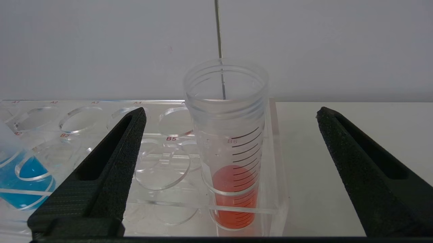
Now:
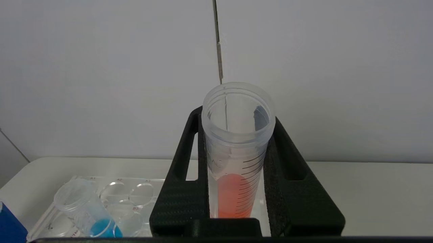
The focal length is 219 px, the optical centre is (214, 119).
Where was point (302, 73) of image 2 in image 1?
out of view
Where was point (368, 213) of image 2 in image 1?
[423, 163]
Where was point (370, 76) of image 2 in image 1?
out of view
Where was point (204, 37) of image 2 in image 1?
out of view
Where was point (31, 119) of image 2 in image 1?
out of view
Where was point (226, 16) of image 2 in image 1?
out of view
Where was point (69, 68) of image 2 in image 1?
out of view
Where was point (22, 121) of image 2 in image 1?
out of view
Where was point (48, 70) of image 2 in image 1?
out of view
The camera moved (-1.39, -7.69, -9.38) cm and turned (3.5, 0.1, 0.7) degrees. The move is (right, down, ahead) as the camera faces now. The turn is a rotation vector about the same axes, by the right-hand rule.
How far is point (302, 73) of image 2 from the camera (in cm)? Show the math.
Same point in image 1: out of view, so can't triangulate
Depth by eye ≈ 27.7 cm
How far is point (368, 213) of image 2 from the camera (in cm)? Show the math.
Same point in image 1: (423, 163)
Lens distortion: small
Corrected for the turn = (423, 163) rotated by (-3.5, -0.1, -0.7) degrees = (426, 174)
Parallax in x = 426 - 368 = 58 px
Pixels from centre = 426 - 214 = 212 px
Depth = (focal length · move right - pixels from centre · move ahead) / parallax = (219 · (-1.39) - 212 · (-9.38)) / 58 = (-304.41 - (-1988.56)) / 58 = 1684.15 / 58 = 29.0 cm
